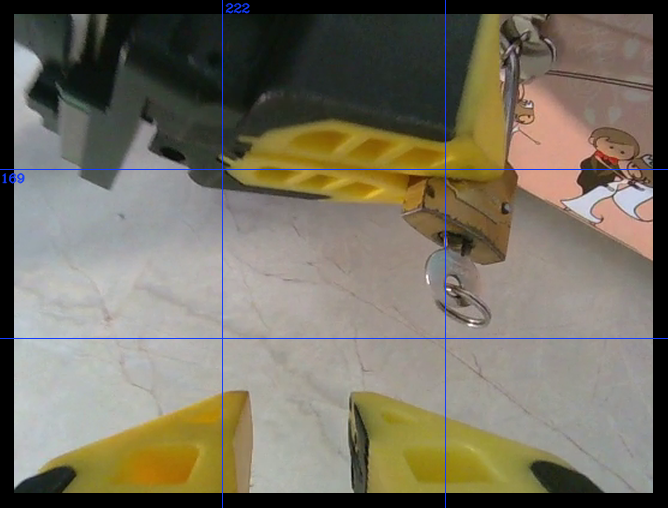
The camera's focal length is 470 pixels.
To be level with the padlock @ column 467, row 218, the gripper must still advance 0.03 m.
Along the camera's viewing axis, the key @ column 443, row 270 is 0.11 m out.
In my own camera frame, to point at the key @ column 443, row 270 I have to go up.
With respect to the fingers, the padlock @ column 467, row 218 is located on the right.
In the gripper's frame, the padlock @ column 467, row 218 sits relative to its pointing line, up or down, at 0.03 m up.
